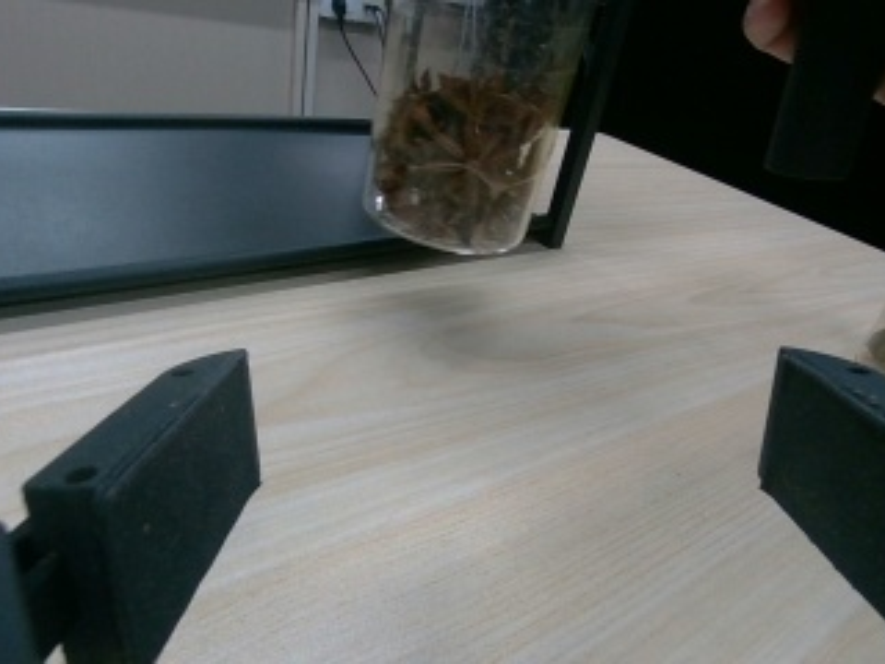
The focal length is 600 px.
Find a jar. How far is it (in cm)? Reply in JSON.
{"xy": [479, 53], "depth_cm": 19.3}
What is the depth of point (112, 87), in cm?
137.3
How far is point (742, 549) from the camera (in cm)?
17.7
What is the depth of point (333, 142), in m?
0.421
